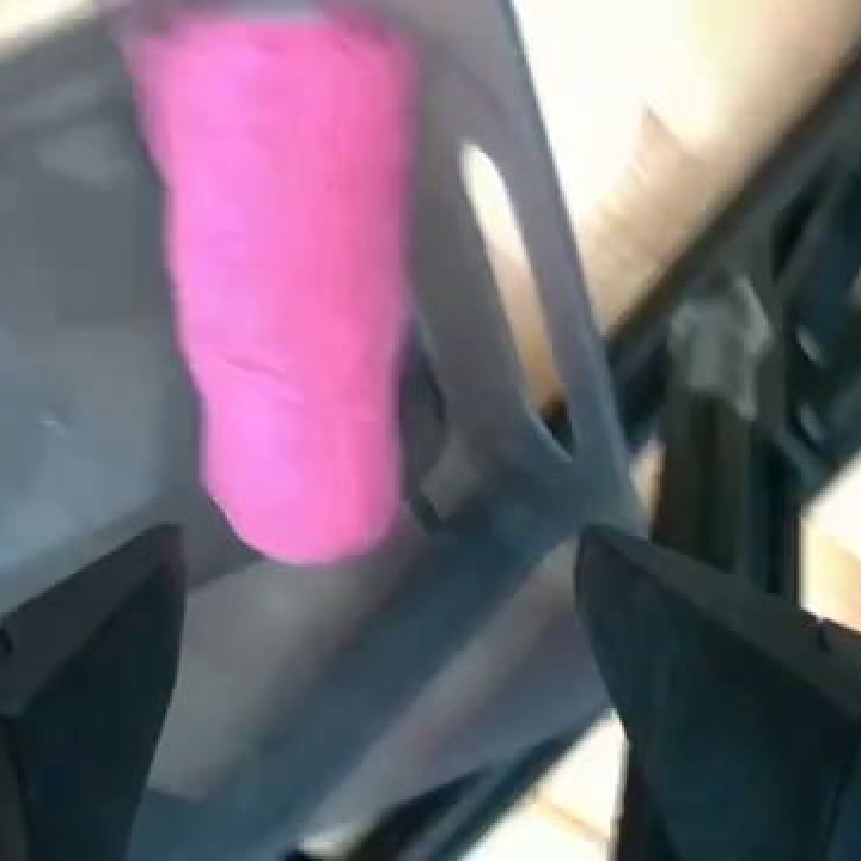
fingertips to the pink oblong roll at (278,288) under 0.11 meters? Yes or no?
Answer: Yes
